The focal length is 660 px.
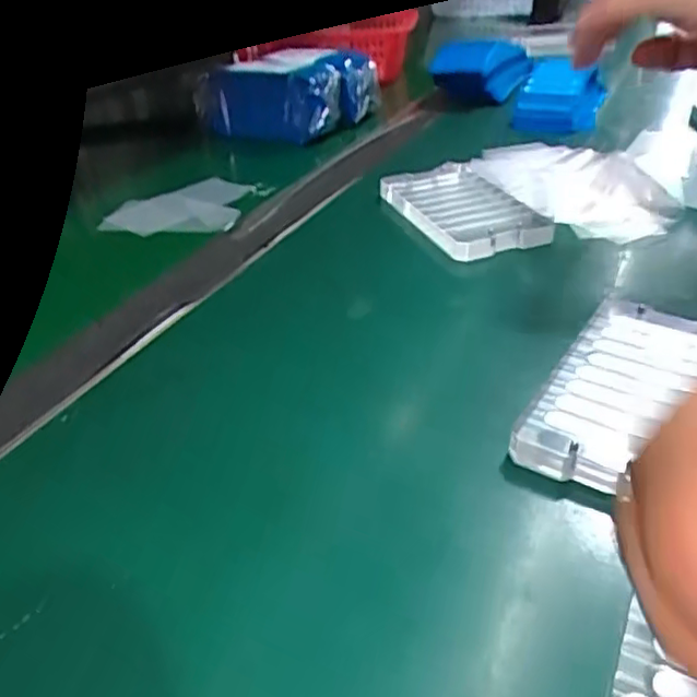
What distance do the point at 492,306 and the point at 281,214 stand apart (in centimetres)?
17.7

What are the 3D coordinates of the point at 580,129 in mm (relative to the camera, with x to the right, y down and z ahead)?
(208, -196, 593)

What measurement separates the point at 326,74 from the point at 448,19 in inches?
26.42

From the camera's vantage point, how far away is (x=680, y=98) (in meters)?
0.627

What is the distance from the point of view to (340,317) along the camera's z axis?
361 millimetres

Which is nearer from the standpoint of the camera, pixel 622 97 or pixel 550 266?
pixel 550 266

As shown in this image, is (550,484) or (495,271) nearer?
(550,484)

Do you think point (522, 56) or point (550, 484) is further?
point (522, 56)

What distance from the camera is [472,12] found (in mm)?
1093

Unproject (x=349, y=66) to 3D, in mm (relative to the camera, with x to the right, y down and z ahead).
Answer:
(1, -263, 617)

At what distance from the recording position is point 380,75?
0.807 meters

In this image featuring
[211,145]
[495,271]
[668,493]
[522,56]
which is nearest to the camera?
[668,493]

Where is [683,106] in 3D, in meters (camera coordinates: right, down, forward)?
(0.325, -0.235, 0.644)

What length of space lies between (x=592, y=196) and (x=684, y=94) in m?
0.264

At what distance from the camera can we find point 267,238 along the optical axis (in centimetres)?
43.6

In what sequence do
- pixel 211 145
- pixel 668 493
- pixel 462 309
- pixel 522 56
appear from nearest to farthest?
pixel 668 493, pixel 462 309, pixel 211 145, pixel 522 56

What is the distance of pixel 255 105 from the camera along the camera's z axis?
0.624 metres

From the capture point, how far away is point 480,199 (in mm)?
444

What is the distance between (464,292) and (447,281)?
27mm

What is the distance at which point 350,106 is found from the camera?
0.632 m

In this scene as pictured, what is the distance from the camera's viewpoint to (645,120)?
67.1 centimetres

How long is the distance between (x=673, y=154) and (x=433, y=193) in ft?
1.482

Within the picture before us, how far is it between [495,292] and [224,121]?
375 millimetres
